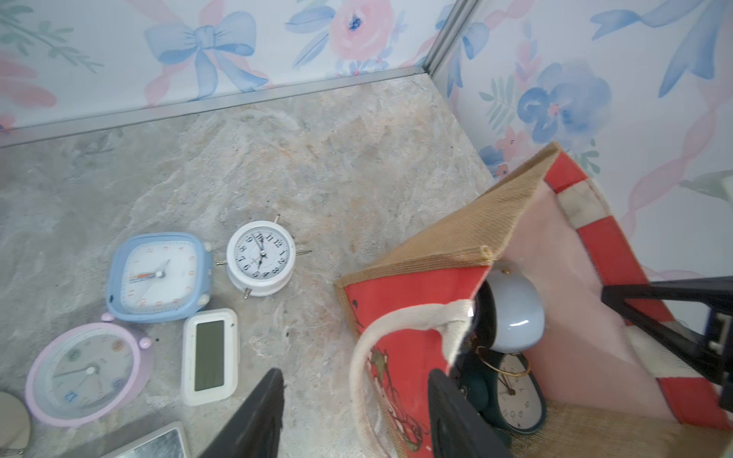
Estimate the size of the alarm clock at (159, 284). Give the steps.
Actual size ≈ 9.3 cm
Endpoints: (159, 233), (159, 321)
Size in pixels = 321 - 233 = 88 px
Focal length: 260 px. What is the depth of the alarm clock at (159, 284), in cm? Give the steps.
Depth = focal length · actual size / size in pixels = 260 · 9.3 / 88 = 27.5 cm
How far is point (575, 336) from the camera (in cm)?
27.6
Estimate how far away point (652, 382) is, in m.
0.225
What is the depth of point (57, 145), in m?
0.324
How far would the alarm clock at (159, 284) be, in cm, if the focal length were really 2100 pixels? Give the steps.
Depth = focal length · actual size / size in pixels = 2100 · 9.3 / 88 = 221.9 cm
